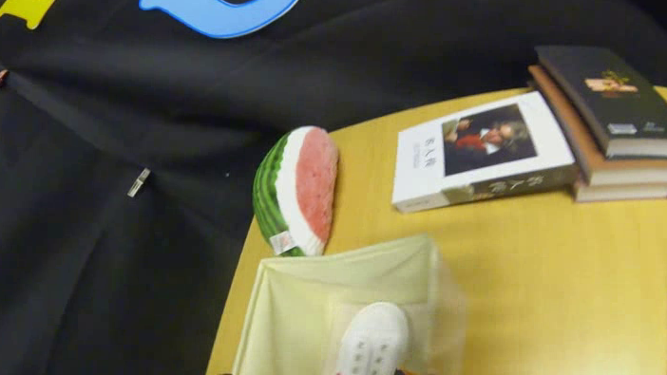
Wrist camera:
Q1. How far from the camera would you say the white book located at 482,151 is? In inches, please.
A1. 15.9 inches.

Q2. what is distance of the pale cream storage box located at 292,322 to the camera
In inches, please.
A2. 14.0 inches.

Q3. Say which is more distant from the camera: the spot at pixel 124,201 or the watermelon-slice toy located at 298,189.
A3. The spot at pixel 124,201.

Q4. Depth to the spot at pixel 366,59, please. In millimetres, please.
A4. 660 millimetres.

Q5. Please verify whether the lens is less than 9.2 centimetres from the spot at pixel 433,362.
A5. Nope.

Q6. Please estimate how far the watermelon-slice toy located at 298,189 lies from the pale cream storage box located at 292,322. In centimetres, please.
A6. 24.0 centimetres.

